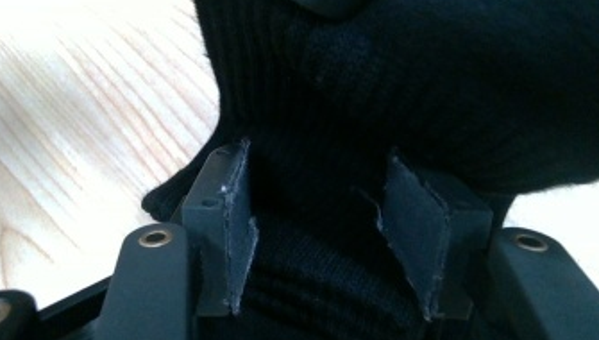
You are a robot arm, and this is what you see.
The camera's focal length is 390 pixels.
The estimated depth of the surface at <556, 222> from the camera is 4.6 inches.
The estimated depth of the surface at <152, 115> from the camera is 5.6 inches.
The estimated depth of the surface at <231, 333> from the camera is 3.4 inches.
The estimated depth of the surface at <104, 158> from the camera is 5.3 inches.
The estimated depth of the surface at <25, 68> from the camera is 6.2 inches.
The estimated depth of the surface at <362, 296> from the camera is 3.4 inches.
